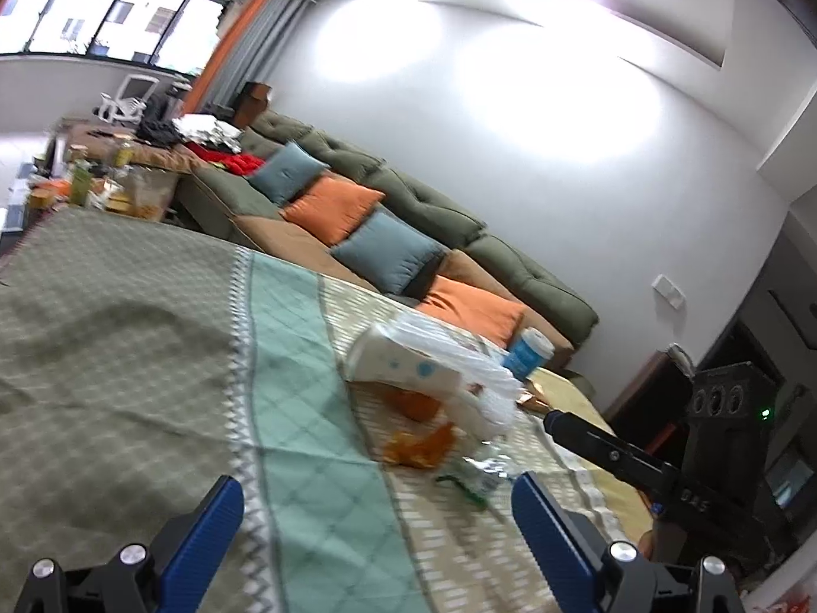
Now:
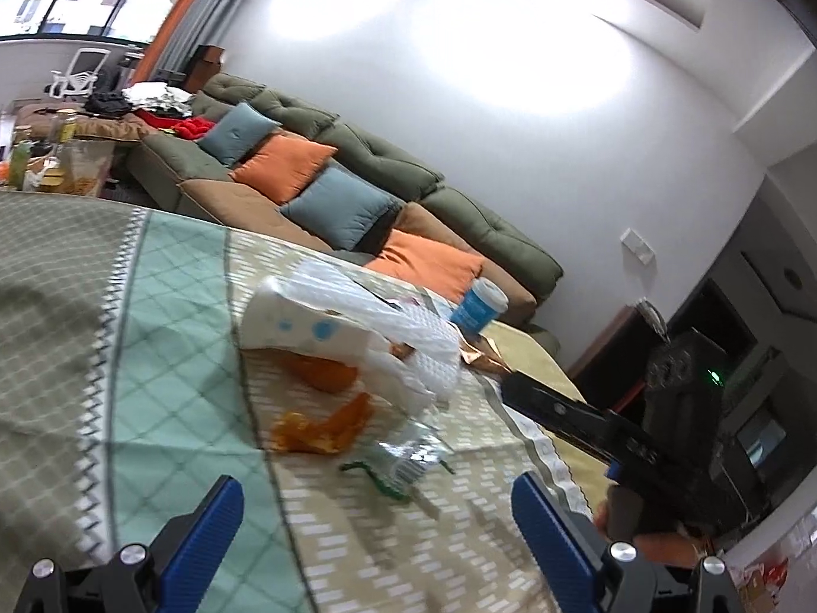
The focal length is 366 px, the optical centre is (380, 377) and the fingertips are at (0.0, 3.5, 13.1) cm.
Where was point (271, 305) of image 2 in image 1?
[382, 346]
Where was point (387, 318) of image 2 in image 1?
[474, 362]
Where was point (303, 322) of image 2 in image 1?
[408, 362]
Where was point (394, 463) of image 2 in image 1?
[481, 476]
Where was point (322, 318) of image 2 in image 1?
[424, 360]
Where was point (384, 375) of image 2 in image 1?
[465, 409]
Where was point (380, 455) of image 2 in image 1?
[469, 469]
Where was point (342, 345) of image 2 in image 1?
[438, 382]
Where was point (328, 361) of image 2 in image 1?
[421, 395]
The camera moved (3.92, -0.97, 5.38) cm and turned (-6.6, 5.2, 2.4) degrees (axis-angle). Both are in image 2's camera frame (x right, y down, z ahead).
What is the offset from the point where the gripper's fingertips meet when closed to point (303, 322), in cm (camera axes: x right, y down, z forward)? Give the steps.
Same point in image 1: (408, 362)
Lens distortion: small
With the camera's turn undone = (408, 362) rotated by (6.6, -5.2, -2.4) degrees = (373, 319)
Parallax in x = 373 − 303 = 70 px
Pixels from centre = 373 − 380 = -7 px
Depth = (focal length × move right − pixels from centre × move ahead) / parallax = (366 × 3.92 − (-7) × 5.38) / 70 = (1434.72 − (-37.66)) / 70 = 1472.38 / 70 = 21.0 cm
Right of the camera ≈ -4.6 cm
Down from the camera ≈ -3.2 cm
Offset = (right, down, depth) − fingertips = (-4.6, -3.2, 21.0) − (0.0, 3.5, 13.1) = (-4.6, -6.7, 7.9) cm
Between the fingers? no
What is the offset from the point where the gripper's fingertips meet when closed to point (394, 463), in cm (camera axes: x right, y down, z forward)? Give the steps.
Same point in image 1: (481, 476)
Lens distortion: too large to triangulate
Depth ≈ 18.9 cm
Right of the camera ≈ 0.7 cm
Down from the camera ≈ 4.6 cm
Offset = (right, down, depth) − fingertips = (0.7, 4.6, 18.9) − (0.0, 3.5, 13.1) = (0.7, 1.1, 5.8) cm
Between the fingers? no
